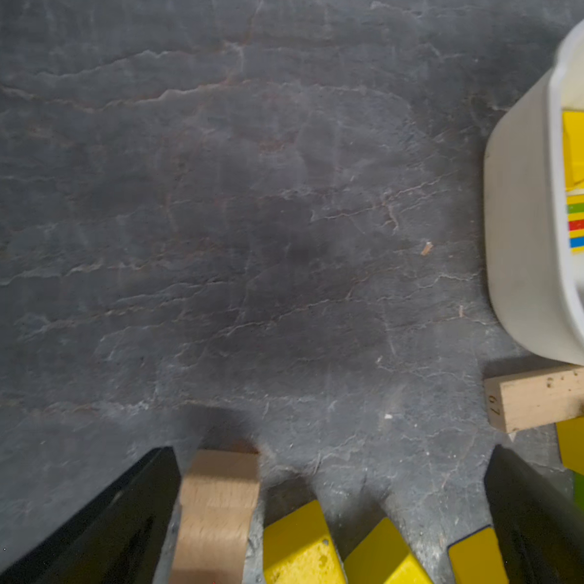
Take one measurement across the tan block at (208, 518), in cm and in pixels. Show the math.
True span ≈ 2.9 cm
Edges: (181, 515), (250, 523)
Apparent span = √((250 − 181)² + (523 − 515)²) = 69 px
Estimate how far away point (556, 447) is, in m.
0.191
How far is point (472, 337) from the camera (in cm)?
18.8
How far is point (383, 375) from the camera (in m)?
0.173
